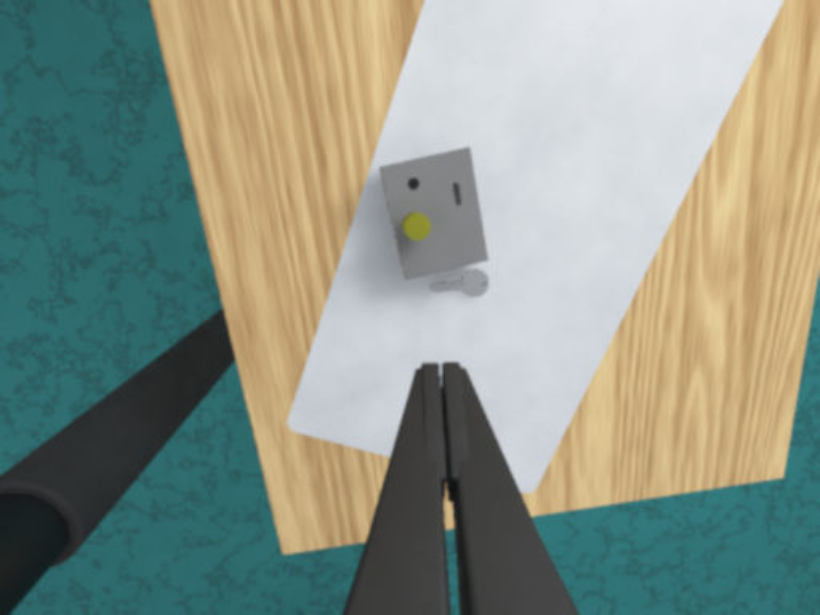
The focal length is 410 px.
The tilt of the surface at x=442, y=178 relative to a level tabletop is 0 deg.
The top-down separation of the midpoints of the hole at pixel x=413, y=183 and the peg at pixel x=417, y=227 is 28 millimeters.
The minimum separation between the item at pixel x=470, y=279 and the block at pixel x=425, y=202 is 11 millimeters.
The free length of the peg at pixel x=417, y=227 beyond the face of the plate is 21 millimeters.
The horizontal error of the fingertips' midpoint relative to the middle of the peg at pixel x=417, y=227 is 35 millimeters.
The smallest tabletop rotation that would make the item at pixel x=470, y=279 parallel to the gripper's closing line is 4 deg.
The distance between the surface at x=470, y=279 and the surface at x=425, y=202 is 78 millimeters.
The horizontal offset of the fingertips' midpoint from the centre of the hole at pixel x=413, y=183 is 62 millimeters.
